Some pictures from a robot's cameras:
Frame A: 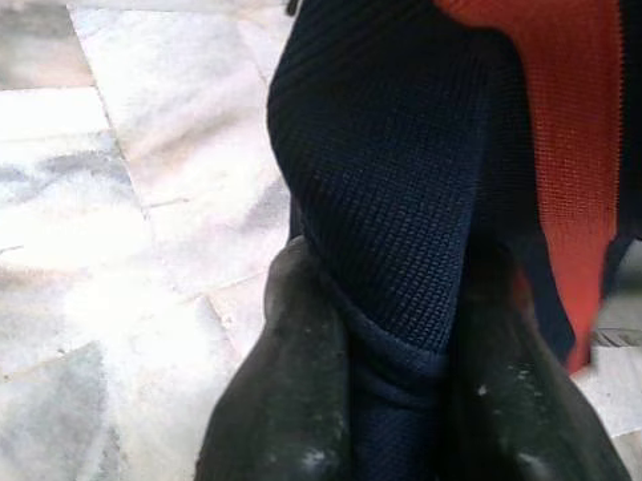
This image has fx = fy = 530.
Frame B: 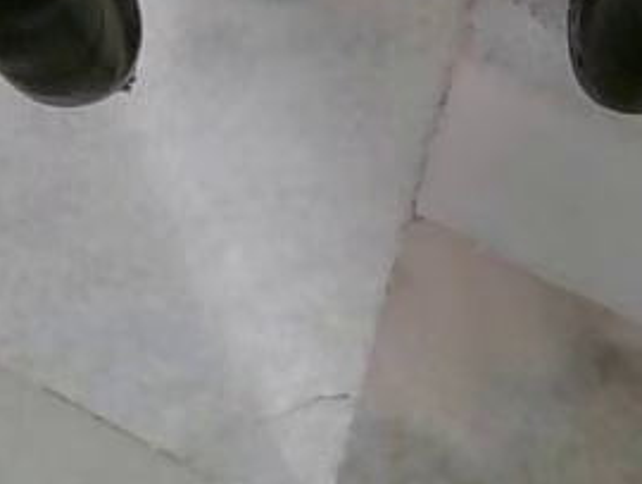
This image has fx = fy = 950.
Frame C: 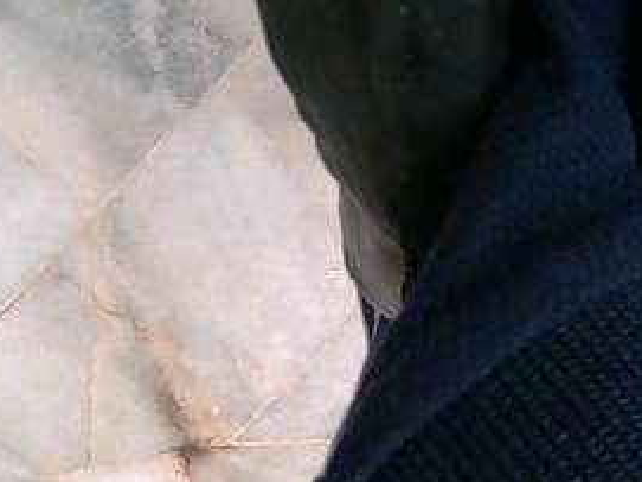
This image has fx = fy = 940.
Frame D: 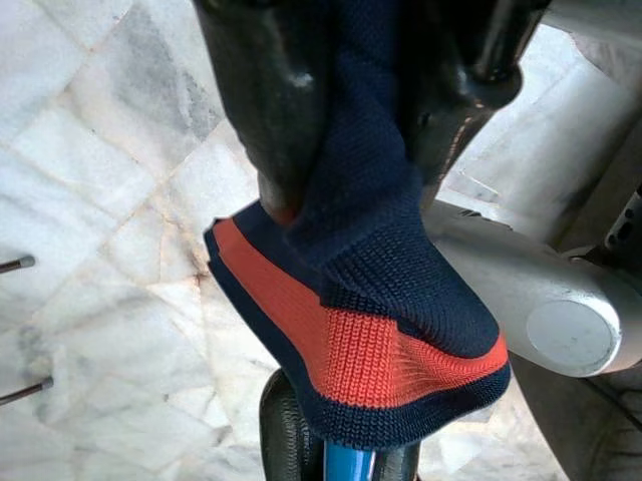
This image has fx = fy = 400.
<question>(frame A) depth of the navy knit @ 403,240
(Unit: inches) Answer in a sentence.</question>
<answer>The estimated depth of the navy knit @ 403,240 from the camera is 3 inches.</answer>
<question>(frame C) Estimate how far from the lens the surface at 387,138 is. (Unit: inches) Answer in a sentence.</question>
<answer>Measured from the camera, the surface at 387,138 is 3 inches away.</answer>
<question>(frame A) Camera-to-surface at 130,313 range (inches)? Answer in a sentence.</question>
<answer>The distance between the lens and the surface at 130,313 is 32 inches.</answer>
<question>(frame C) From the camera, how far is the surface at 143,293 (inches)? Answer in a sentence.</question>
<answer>The camera is separated from the surface at 143,293 by 35 inches.</answer>
